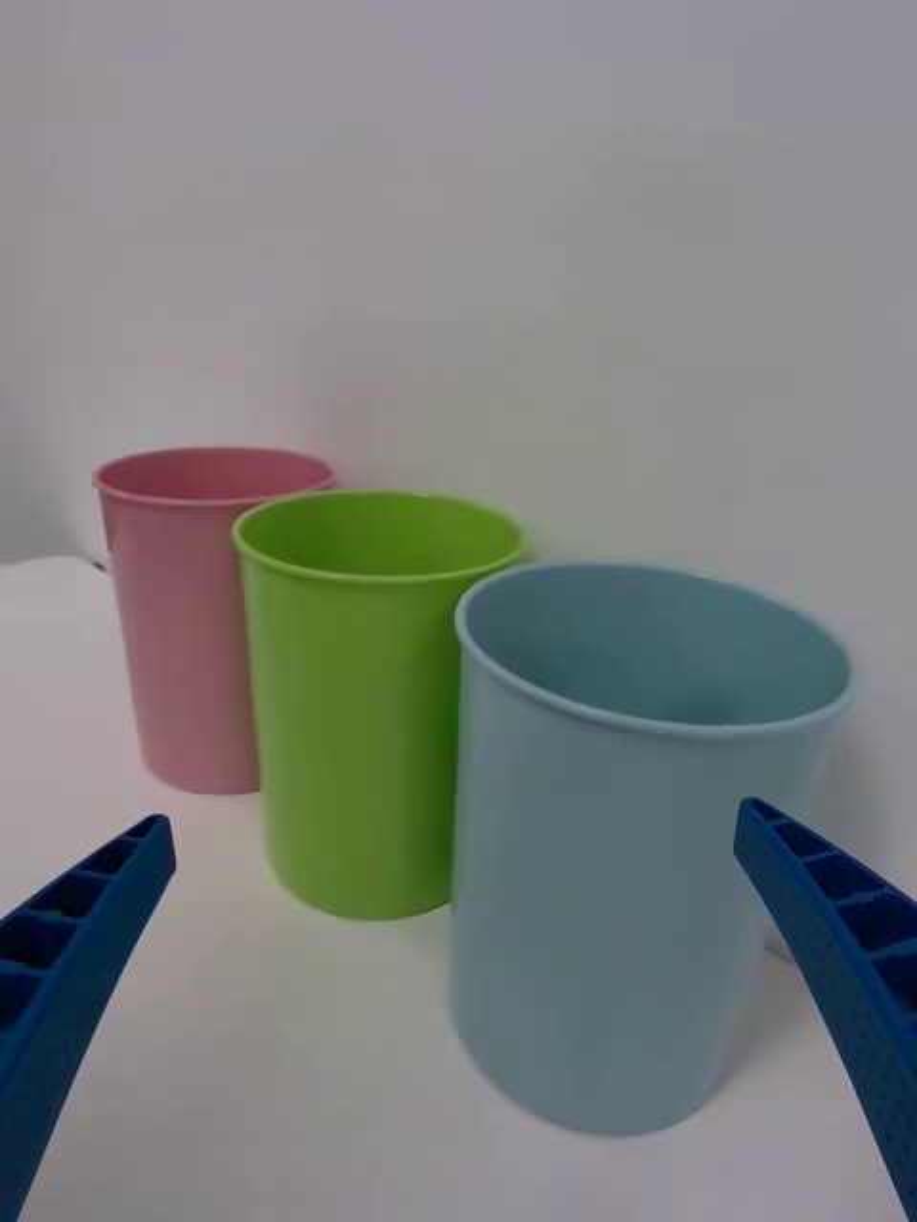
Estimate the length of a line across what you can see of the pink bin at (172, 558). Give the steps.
True size: about 26.4 cm
Edge pixels: (213, 447), (213, 793)
Apparent size = 793 - 447 = 346 px
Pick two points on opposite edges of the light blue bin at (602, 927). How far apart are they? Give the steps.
True size: about 26.4 cm
Edge pixels: (646, 1131), (655, 568)
Apparent size = sqrt((655 - 646)^2 + (1131 - 568)^2) = 563 px
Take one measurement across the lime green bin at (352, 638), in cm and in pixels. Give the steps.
True size: about 26.7 cm
Edge pixels: (377, 491), (377, 917)
Apparent size = 917 - 491 = 426 px
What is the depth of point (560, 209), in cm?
40.7
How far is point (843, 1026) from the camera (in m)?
0.095
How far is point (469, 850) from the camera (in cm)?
33.1
